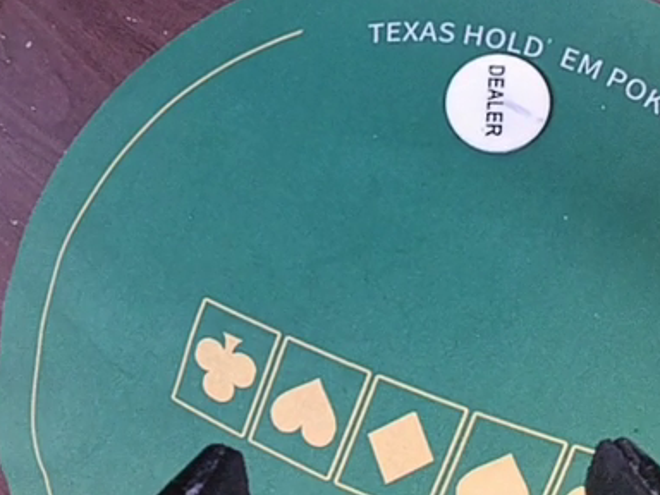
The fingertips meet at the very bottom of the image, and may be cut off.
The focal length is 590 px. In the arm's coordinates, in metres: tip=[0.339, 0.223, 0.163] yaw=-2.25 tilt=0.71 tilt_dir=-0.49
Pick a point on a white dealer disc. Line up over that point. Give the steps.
White dealer disc: pixel (497, 95)
Spot straight below the gripper: (473, 392)
Error right in the picture ≈ 0.017 m
Error up in the picture ≈ 0.130 m
Picture right, in the arm's axes = (cos(yaw), sin(yaw)) = (cos(-2.25), sin(-2.25)) = (-0.628, -0.778)
Picture up, in the arm's axes = (-sin(yaw), cos(yaw)) = (0.778, -0.628)
Move = error right × picture right + error up × picture up = 0.017 × (-0.628, -0.778) + 0.130 × (0.778, -0.628) = (0.090, -0.095) m
Target = tip + move = (0.339, 0.223) + (0.090, -0.095) = (0.429, 0.128) m
Distance to move = √(0.090² + (-0.095)²) = 0.131 m
Lined up to begin with (within 0.02 m)? 0.131 ≥ 0.02, so no
